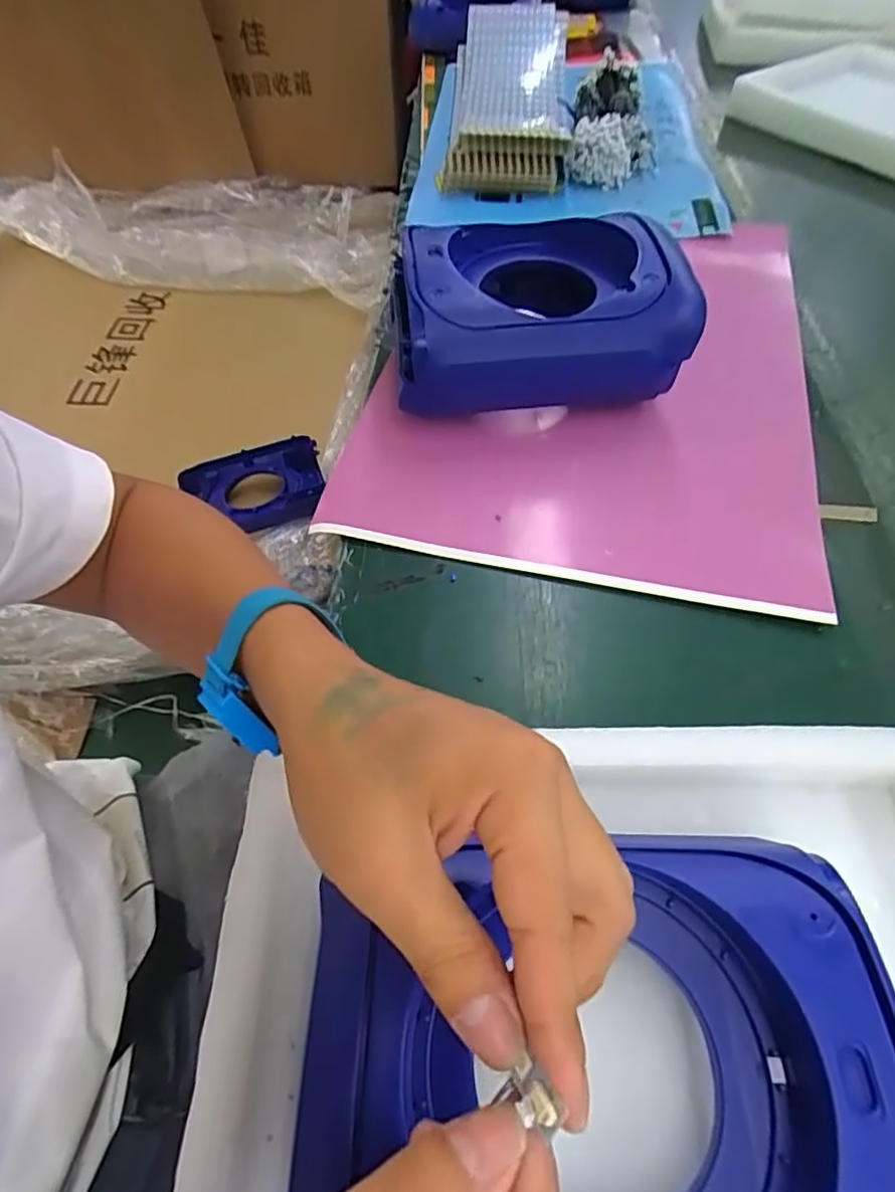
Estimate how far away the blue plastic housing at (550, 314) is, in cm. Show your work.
Endpoints: (396, 324), (707, 306)
Actual span: about 25.7 cm
Apparent span = sqrt((707 - 396)^2 + (324 - 306)^2) = 312 px
Focal length: about 610 px
Depth = focal length * actual span / apparent span = 610 * 25.7 / 312 = 50.2 cm
